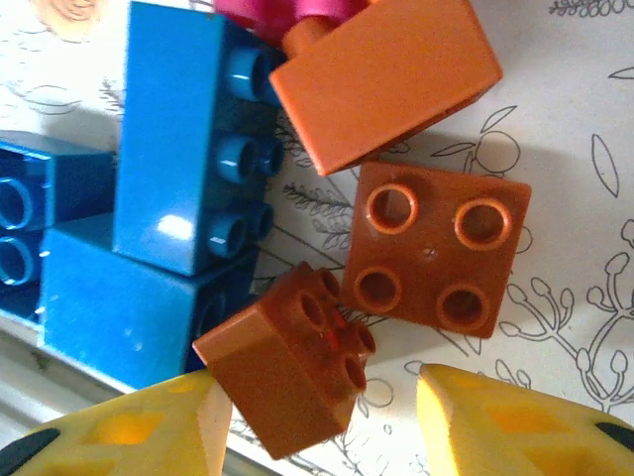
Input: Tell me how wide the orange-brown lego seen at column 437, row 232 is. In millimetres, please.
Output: 31
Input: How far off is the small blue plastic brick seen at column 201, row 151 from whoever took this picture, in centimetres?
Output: 7.3
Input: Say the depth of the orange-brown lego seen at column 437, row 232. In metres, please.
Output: 0.075
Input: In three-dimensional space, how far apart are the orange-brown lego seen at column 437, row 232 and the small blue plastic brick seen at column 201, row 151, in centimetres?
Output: 4.8
